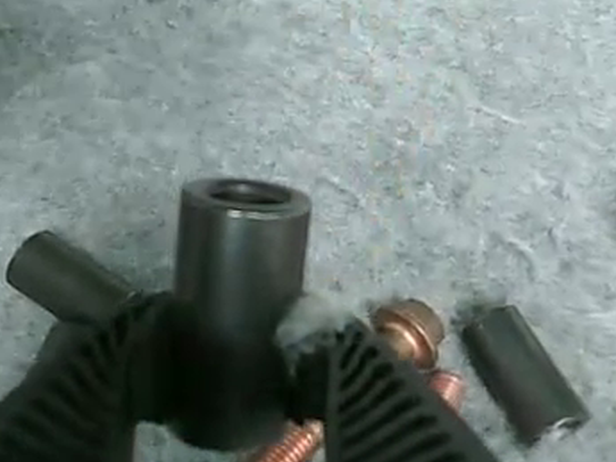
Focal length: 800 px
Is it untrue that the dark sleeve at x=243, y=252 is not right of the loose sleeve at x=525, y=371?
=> no
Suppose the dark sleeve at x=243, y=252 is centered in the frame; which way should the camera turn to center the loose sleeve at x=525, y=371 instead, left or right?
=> right
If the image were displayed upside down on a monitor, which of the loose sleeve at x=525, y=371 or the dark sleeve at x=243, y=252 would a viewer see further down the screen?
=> the dark sleeve
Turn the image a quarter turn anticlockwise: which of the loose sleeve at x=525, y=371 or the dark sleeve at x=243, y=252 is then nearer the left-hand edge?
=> the dark sleeve
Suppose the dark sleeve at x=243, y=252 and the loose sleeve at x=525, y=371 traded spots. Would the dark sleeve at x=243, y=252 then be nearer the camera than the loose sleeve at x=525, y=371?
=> no
